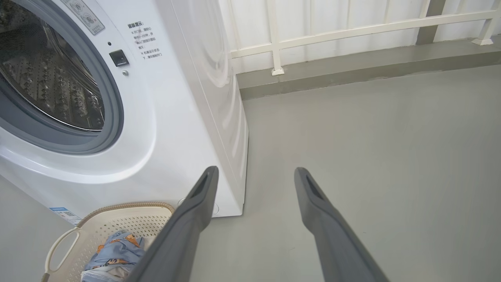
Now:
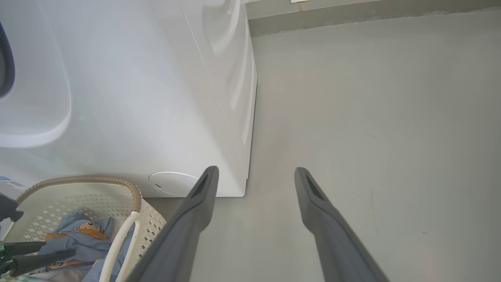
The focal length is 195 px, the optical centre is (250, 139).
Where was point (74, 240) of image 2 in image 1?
[123, 246]
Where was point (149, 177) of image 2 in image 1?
[178, 201]
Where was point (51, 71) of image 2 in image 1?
[142, 138]
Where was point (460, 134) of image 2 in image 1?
[387, 165]
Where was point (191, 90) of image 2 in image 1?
[214, 147]
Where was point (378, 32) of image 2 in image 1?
[336, 95]
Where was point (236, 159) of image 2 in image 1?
[236, 186]
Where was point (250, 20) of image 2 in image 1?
[242, 89]
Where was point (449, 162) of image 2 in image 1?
[379, 184]
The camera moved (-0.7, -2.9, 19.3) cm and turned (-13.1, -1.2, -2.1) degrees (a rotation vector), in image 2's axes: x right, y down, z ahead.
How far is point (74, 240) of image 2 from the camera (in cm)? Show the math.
Match in image 1: (123, 246)
Lens distortion: too large to triangulate
Depth by eye ≈ 29.5 cm
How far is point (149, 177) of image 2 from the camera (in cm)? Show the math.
Match in image 1: (178, 201)
Lens distortion: small
With the camera's turn undone = (178, 201) rotated by (13.1, 1.2, 2.1) degrees = (184, 152)
Disparity in x = 184 - 149 = 35 px
Pixels from centre = 184 - 250 = -66 px
Depth = (focal length · move right - pixels from centre · move ahead) / disparity = (195 · (-0.7) - (-66) · 19.3) / 35 = (-136.5 - (-1273.8)) / 35 = 1137.3 / 35 = 32.5 cm
